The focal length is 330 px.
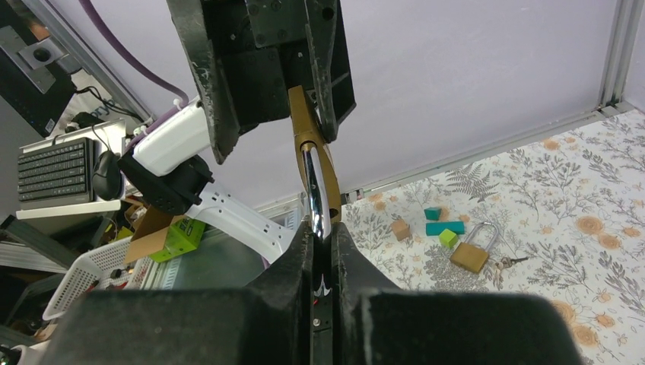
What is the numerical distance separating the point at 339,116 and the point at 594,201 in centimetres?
63.7

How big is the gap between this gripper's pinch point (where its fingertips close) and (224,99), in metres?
0.11

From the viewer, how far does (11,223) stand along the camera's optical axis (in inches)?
72.00

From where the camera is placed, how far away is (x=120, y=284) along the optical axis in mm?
1164

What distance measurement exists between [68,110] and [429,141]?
0.86 m

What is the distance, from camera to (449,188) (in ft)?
2.50

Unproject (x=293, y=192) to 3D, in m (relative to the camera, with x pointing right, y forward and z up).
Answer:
(-0.093, 0.952, -0.019)

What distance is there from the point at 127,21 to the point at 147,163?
1.159 ft

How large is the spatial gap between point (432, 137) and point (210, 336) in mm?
875

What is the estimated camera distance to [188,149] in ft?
1.44

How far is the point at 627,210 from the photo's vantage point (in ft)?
1.90

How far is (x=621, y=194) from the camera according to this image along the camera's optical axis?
23.71 inches

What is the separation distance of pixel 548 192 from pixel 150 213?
104.8cm

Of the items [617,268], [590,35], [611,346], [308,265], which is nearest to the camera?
[308,265]

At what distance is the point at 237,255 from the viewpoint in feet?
2.88

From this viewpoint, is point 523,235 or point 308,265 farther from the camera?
point 523,235

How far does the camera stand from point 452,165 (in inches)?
31.82

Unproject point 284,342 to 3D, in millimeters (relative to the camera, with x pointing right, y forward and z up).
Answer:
(-6, 50, -24)

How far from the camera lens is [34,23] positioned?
2.157 ft

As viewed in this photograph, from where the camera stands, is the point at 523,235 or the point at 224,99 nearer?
the point at 224,99

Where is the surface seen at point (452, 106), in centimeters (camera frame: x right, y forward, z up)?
(30.4, 78.8, 19.3)

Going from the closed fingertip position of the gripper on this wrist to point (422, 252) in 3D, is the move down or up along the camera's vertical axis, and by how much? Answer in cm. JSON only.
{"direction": "down", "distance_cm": 11.9}

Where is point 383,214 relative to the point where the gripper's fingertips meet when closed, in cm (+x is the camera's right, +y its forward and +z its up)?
(13.9, 63.3, -5.0)

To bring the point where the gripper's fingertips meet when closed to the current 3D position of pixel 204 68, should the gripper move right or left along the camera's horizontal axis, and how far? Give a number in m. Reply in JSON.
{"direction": "left", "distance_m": 0.070}

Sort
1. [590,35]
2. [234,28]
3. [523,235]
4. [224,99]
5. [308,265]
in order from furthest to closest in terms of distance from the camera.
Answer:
[590,35], [523,235], [234,28], [224,99], [308,265]

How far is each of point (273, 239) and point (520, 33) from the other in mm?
656

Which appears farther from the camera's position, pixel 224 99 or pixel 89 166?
pixel 89 166
